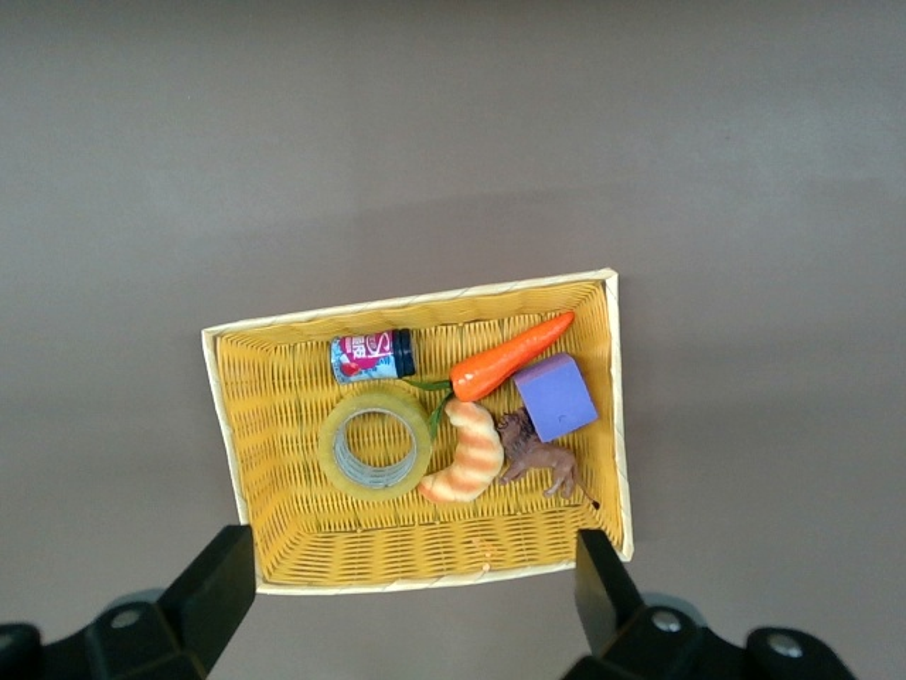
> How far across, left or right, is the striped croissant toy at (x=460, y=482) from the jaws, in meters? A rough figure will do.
0.02 meters to the right, approximately.
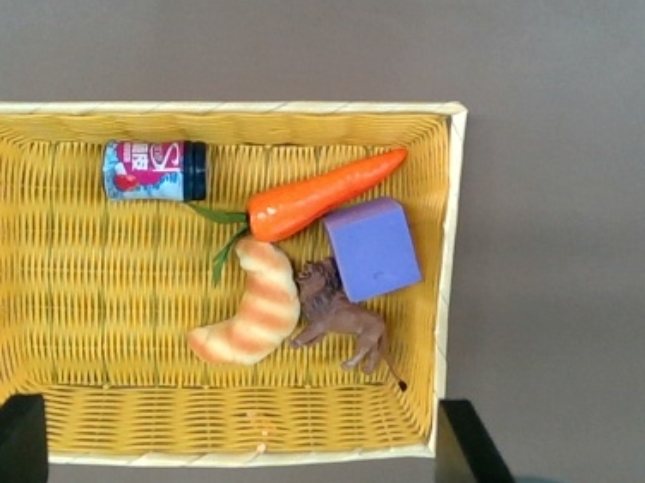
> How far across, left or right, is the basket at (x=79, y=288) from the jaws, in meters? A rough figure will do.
0.17 meters to the left, approximately.
